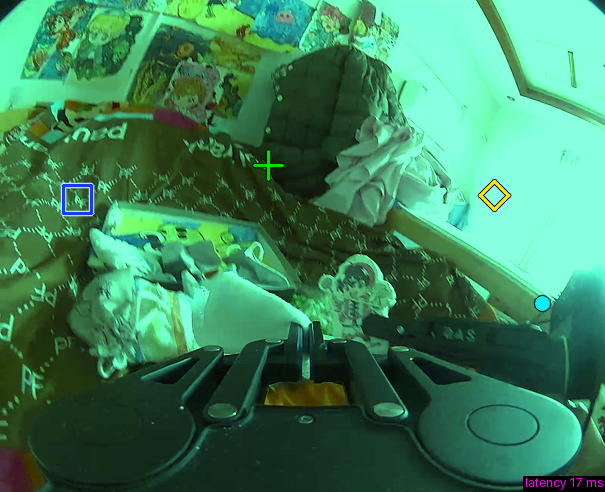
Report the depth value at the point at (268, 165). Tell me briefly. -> It's 39.5 inches away.
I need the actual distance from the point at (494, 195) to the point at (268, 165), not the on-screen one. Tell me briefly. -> Close to 101.2 inches.
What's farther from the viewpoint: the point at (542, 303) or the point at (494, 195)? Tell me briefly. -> The point at (494, 195) sits farther back.
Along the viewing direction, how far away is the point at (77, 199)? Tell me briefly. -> Its depth is about 16.6 inches.
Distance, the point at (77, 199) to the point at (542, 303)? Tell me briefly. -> Somewhere around 40.1 inches.
